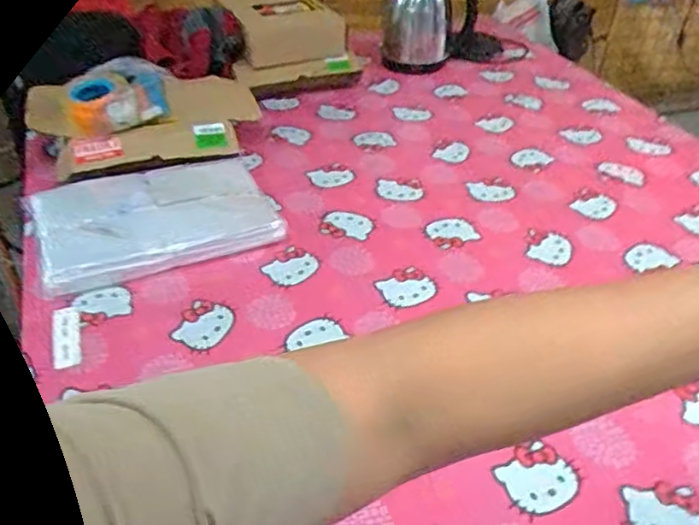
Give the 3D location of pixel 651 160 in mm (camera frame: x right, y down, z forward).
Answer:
(560, -189, 1219)

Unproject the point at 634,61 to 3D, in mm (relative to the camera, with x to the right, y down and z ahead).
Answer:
(985, -696, 2274)

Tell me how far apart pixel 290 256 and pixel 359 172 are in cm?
27.4

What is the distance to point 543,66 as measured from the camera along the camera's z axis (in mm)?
1681

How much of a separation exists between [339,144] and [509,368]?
0.953m

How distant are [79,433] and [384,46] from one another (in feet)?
5.072

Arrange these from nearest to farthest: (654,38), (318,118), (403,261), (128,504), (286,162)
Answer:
(128,504), (403,261), (286,162), (318,118), (654,38)

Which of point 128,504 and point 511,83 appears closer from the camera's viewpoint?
point 128,504

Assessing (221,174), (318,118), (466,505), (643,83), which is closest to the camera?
(466,505)

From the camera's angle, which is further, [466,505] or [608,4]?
[608,4]

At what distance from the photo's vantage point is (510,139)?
1.266m

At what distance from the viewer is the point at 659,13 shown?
2068mm

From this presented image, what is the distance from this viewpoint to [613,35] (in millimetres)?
2263

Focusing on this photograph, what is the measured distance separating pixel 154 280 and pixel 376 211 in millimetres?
372

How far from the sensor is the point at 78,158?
43.36 inches

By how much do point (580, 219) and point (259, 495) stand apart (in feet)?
3.002

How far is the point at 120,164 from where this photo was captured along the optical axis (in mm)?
1067

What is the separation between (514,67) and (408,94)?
11.74 inches

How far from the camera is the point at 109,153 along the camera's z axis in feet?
3.506

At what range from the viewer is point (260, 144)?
1.249 meters

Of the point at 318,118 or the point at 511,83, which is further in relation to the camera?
the point at 511,83

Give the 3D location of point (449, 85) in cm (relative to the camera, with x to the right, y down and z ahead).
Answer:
(22.2, -39.5, 146.6)

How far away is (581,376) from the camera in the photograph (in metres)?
0.323
